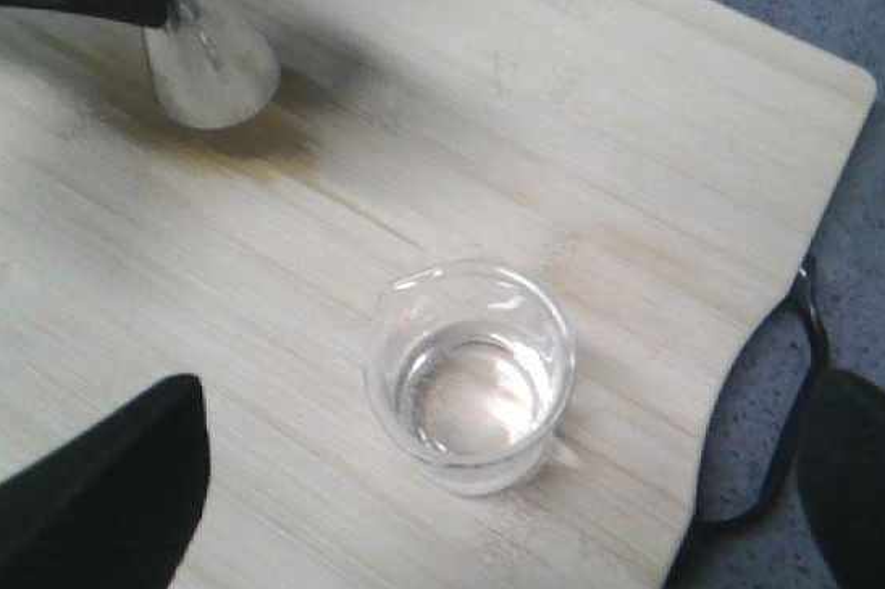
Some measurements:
Is 120 millimeters more than the distance from the fingertips to the bamboo cutting board at [504, 94]? -> no
